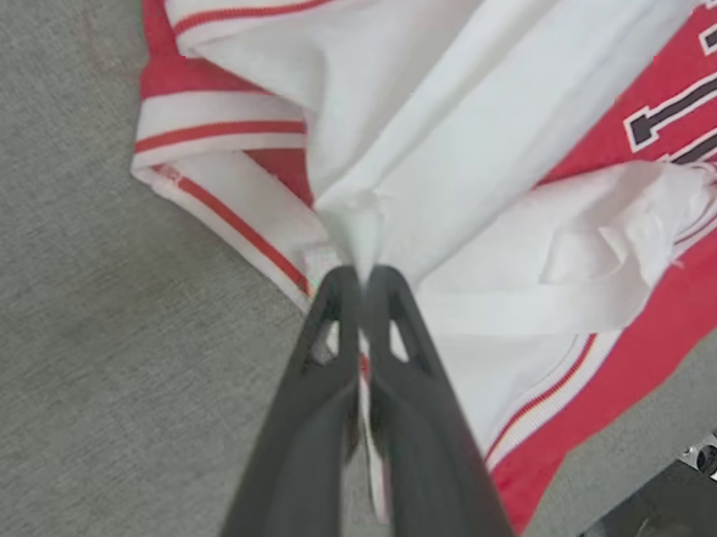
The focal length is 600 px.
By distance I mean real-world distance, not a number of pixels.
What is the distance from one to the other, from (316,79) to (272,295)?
77 mm

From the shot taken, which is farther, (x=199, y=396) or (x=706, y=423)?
(x=706, y=423)

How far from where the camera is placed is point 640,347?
21.5cm

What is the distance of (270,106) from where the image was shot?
0.167m

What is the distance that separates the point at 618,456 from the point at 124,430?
0.192 m

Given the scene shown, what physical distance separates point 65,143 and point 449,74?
113 millimetres

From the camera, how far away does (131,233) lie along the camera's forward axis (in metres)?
0.175

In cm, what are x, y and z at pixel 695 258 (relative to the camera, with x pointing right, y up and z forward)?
(12.2, 0.3, 21.1)

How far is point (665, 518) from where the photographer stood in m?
0.455

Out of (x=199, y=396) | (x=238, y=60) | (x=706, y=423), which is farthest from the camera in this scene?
(x=706, y=423)

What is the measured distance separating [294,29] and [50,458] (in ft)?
0.467

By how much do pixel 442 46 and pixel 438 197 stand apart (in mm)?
35

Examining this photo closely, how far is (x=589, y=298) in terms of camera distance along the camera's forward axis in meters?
0.188

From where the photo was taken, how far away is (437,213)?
4.45 inches

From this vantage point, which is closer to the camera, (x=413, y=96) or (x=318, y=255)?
(x=413, y=96)

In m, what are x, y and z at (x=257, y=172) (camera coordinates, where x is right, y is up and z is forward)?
(-0.028, 0.027, 0.171)

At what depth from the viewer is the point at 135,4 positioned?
16.7cm

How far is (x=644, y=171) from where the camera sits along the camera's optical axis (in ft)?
0.605

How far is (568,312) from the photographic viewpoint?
0.190 m

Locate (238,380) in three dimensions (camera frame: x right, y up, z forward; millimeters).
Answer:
(-37, -35, 189)

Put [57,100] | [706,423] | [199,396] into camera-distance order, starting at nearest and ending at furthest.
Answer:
[57,100], [199,396], [706,423]

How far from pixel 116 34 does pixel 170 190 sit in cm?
4.6

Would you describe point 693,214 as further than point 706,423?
No
